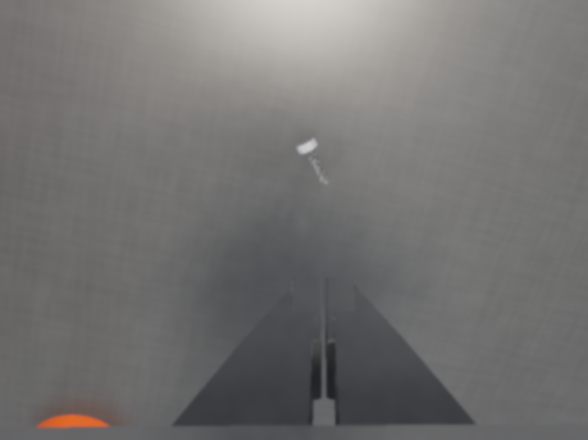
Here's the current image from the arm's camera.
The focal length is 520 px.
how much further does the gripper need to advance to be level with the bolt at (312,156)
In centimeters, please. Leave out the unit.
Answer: 21.4
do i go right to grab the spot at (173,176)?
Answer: No.
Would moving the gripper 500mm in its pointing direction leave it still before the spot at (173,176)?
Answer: No.
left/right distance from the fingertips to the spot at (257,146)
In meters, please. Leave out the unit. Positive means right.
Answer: -0.047
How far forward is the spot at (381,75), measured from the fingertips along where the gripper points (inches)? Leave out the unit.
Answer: 8.9
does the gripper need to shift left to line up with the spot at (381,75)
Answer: No.
